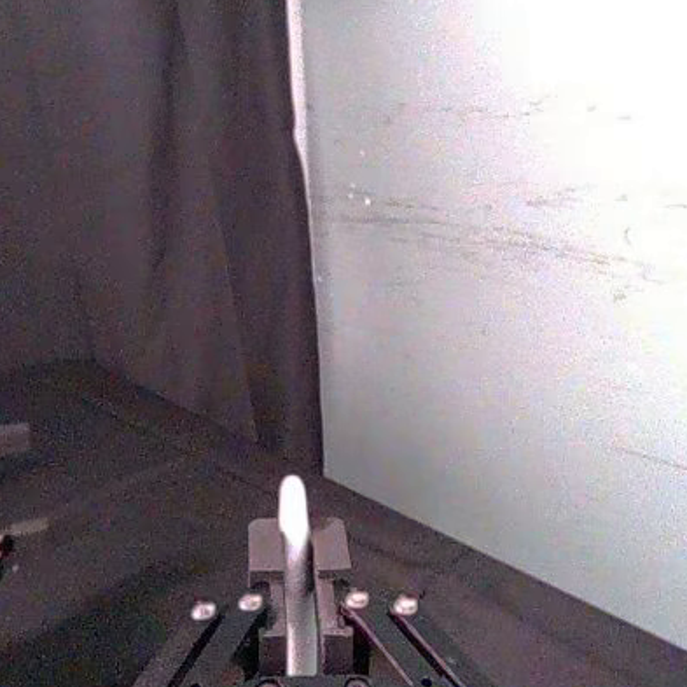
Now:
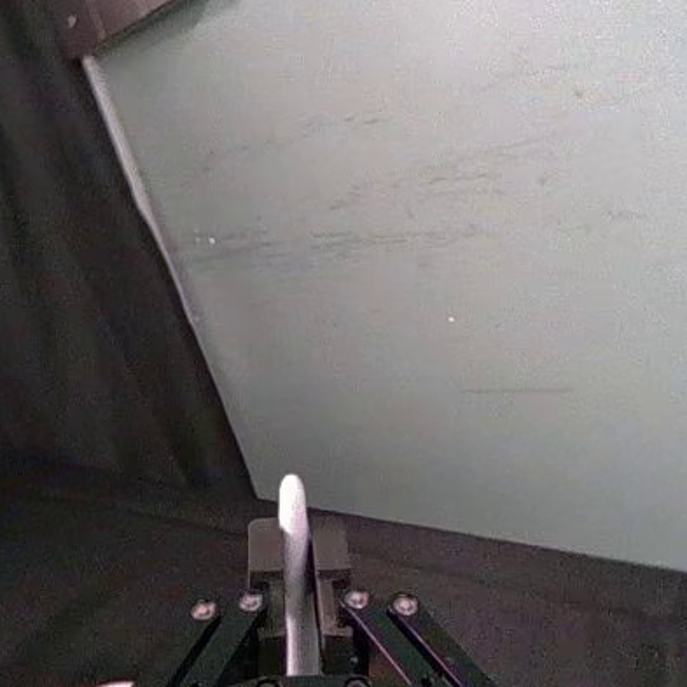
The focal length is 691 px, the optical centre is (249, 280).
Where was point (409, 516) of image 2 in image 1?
[493, 557]
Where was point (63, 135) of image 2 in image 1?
[241, 43]
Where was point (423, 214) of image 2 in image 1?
[645, 240]
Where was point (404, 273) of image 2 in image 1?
[593, 299]
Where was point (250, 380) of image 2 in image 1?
[358, 360]
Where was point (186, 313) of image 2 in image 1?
[310, 270]
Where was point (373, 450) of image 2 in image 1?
[476, 476]
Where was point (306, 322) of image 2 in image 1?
[448, 319]
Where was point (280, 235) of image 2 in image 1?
[453, 216]
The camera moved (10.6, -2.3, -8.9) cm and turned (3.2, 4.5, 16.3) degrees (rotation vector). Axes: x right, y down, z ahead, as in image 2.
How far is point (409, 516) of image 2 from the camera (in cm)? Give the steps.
Match in image 1: (493, 557)
Lens distortion: small
With the camera's turn undone = (493, 557) rotated by (-3.2, -4.5, -16.3) degrees = (511, 521)
Disparity in x = 511 - 409 = 102 px
Pixels from centre = 511 - 249 = 262 px
Depth = (focal length * move right - pixels from centre * move ahead) / disparity = (691 * 10.6 - 262 * (-8.9)) / 102 = (7324.6 - (-2331.8)) / 102 = 9656.4 / 102 = 94.7 cm
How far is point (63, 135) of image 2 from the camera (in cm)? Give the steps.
Match in image 1: (241, 43)
Lens distortion: small
With the camera's turn undone = (241, 43) rotated by (-3.2, -4.5, -16.3) degrees = (128, 102)
Disparity in x = 128 - 63 = 65 px
Pixels from centre = 128 - 249 = -121 px
Depth = (focal length * move right - pixels from centre * move ahead) / disparity = (691 * 10.6 - (-121) * (-8.9)) / 65 = (7324.6 - 1076.9) / 65 = 6247.7 / 65 = 96.1 cm
